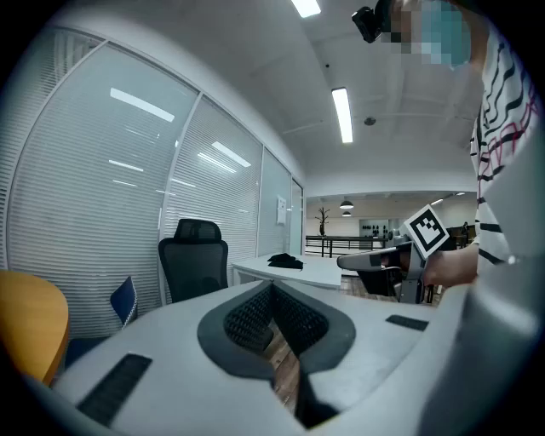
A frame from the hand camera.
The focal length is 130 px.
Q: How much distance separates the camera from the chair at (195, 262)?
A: Looks like 0.81 m.
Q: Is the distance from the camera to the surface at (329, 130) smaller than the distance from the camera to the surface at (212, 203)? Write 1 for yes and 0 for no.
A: 0
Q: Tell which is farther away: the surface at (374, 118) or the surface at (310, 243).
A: It's the surface at (310, 243).
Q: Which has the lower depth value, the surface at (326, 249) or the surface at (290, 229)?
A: The surface at (290, 229).
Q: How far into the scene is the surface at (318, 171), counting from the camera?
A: 3.37 m.
